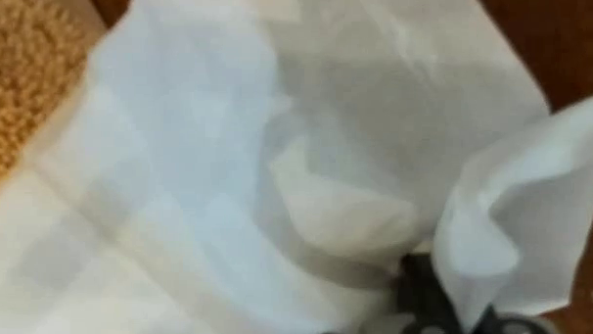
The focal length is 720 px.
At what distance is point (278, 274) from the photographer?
150mm

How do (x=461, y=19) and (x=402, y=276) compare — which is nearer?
(x=461, y=19)

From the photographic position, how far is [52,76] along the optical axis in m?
0.134

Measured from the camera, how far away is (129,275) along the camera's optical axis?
0.153 metres

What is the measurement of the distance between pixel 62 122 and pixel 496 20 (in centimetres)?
8.6

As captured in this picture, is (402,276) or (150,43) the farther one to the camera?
(402,276)

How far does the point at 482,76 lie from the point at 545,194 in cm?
2.8

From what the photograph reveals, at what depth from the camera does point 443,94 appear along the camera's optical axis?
0.143 metres

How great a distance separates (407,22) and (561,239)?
2.22 inches

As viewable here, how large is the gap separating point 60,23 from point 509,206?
0.305 feet

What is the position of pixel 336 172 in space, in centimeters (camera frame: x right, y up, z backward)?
(0.8, -0.1, -14.9)

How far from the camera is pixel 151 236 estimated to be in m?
0.149

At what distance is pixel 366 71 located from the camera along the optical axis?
14.1cm

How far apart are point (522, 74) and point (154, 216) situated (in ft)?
0.257

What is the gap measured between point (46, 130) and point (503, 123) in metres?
0.090

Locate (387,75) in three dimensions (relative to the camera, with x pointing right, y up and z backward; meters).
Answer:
(0.018, 0.018, -0.142)

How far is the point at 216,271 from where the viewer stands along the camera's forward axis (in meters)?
0.150

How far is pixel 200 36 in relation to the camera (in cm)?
13.5

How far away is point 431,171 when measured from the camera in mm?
149

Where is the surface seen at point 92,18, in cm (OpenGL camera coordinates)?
(-3.7, 2.7, -13.1)
